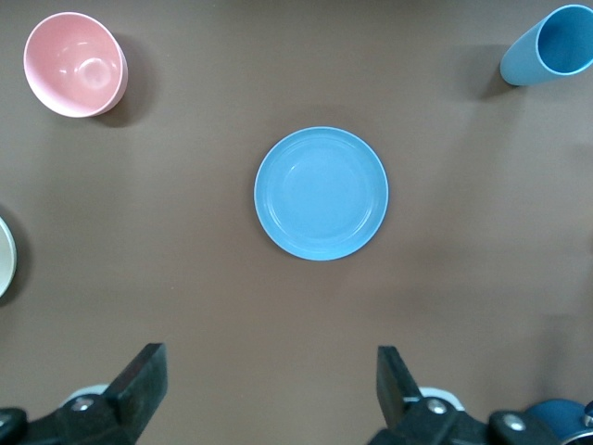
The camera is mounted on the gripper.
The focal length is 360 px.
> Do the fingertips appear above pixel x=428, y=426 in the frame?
Yes.
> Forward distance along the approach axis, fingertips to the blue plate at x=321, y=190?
Approximately 394 mm.
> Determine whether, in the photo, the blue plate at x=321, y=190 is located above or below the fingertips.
In the photo, the blue plate at x=321, y=190 is above the fingertips.
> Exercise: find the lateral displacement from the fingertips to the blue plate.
50 mm right, approximately.
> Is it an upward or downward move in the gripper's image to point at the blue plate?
The answer is up.
